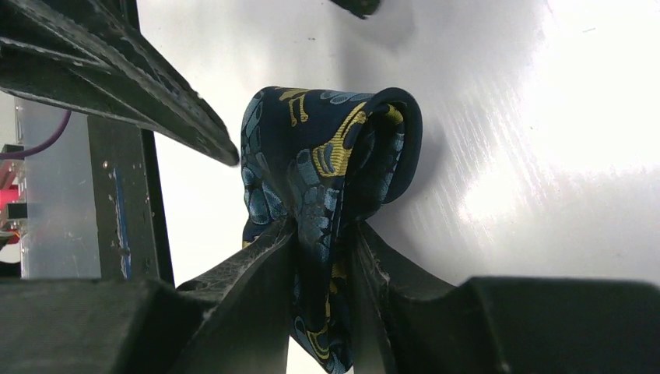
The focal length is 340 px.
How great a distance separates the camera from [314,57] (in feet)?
0.614

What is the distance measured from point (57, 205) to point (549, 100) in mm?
623

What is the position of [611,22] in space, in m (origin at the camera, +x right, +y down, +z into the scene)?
(0.091, -0.052, 0.107)

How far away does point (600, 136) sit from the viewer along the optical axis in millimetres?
108

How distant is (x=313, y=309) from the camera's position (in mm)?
112

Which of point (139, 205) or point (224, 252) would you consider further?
point (139, 205)

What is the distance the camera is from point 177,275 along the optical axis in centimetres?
27.6

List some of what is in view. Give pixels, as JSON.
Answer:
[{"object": "tie", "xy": [327, 155]}]

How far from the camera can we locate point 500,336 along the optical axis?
0.030 meters

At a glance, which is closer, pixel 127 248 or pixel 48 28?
pixel 48 28

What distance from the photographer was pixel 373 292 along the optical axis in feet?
0.248

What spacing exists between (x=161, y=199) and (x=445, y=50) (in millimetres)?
265

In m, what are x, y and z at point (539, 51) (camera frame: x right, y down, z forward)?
(0.076, -0.048, 0.119)

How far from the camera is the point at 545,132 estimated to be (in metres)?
0.117

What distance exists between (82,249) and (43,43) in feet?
1.345

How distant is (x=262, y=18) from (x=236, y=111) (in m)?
0.062

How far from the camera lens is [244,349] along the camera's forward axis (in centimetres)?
5.7

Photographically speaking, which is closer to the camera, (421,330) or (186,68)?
(421,330)
